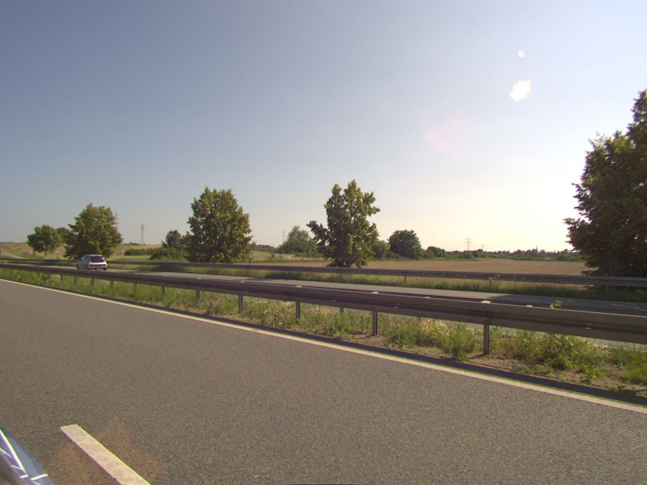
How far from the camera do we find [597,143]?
55.7 feet

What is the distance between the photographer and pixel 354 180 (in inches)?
1080

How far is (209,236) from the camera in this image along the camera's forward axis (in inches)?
1408

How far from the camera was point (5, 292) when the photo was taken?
48.4ft

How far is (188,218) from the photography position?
113 feet

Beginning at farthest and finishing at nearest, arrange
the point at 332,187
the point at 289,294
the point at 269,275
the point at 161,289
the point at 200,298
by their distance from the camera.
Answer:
the point at 332,187
the point at 269,275
the point at 161,289
the point at 200,298
the point at 289,294

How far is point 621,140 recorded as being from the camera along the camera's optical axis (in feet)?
54.8

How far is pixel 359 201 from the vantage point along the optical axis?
91.2 feet

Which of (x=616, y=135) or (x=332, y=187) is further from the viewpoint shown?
(x=332, y=187)

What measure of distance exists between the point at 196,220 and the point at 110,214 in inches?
1151

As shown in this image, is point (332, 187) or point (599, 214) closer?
point (599, 214)

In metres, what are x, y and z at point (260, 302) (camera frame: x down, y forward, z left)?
(1.74, 12.16, 1.91)

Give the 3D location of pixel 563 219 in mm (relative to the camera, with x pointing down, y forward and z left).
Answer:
(-999, 17805, -10623)

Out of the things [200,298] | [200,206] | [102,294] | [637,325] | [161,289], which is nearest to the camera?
[637,325]

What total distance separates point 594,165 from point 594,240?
3.54 meters

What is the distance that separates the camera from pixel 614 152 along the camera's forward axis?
664 inches

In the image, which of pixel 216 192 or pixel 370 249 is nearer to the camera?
pixel 370 249

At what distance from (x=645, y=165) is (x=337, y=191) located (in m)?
16.5

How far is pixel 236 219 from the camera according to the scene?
35.8 metres

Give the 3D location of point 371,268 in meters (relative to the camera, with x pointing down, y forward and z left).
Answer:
(1.30, 20.30, -2.39)

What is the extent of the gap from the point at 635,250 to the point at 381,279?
10146 millimetres

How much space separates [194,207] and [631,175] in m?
31.2

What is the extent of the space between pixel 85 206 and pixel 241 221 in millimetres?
32720
